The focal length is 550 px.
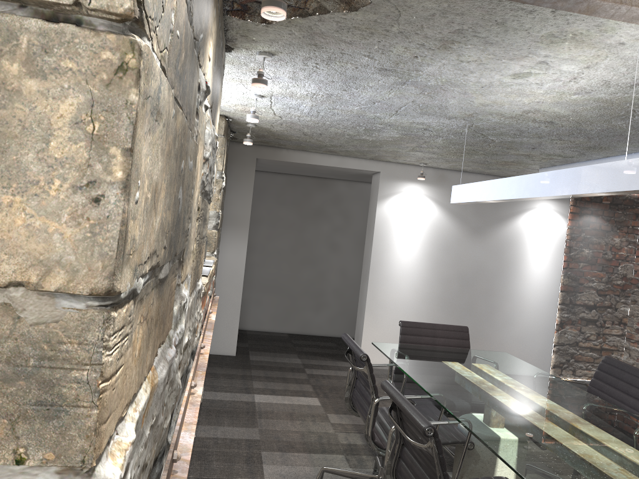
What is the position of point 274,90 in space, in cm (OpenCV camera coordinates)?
(-26, -87, 323)

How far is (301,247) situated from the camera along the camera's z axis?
23.1 ft

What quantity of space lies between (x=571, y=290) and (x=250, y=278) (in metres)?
3.71

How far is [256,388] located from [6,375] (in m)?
4.18

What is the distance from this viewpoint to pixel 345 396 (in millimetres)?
2987

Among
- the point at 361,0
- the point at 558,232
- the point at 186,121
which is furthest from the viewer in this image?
the point at 558,232

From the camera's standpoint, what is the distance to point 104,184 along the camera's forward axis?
55 centimetres

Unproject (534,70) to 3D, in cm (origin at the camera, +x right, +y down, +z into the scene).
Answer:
(92, -72, 236)

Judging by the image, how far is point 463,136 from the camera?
4000 mm

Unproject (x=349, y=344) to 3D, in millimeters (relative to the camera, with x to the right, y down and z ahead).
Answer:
(150, 522, 2750)

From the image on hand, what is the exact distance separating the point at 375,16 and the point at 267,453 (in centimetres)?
254

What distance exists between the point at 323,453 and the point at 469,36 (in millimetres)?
2541

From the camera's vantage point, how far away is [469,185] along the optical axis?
10.7 feet

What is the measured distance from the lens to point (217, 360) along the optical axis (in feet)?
17.6

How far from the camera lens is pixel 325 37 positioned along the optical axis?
2.23 m

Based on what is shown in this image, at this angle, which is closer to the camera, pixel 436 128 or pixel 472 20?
pixel 472 20

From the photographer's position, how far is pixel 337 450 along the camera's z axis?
11.4ft

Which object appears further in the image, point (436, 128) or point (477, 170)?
point (477, 170)

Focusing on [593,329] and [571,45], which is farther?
[593,329]

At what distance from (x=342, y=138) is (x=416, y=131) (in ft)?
2.64

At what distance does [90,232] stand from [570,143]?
3.88m

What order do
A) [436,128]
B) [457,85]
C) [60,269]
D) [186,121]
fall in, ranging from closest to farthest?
1. [60,269]
2. [186,121]
3. [457,85]
4. [436,128]

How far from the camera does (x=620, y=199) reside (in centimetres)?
531
